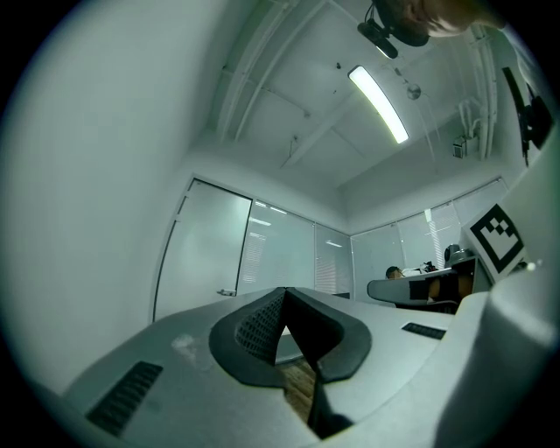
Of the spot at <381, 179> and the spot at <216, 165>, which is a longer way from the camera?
The spot at <381, 179>.
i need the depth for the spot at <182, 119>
Approximately 105 cm.
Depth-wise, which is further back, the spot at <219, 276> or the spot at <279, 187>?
The spot at <279, 187>.
